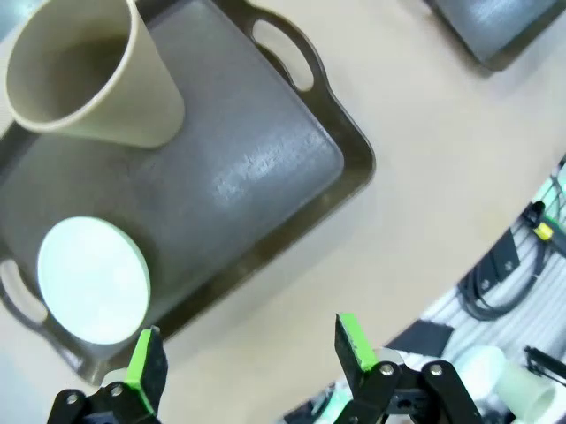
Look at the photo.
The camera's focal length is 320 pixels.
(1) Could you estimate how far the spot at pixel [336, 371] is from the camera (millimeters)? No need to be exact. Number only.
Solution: 321
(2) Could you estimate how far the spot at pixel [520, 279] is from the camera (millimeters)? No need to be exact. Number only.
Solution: 481
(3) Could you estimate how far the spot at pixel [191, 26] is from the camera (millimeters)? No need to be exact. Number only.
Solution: 275
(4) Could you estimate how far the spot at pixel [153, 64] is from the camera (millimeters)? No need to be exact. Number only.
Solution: 159
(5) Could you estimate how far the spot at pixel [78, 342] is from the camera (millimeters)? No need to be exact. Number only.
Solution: 300
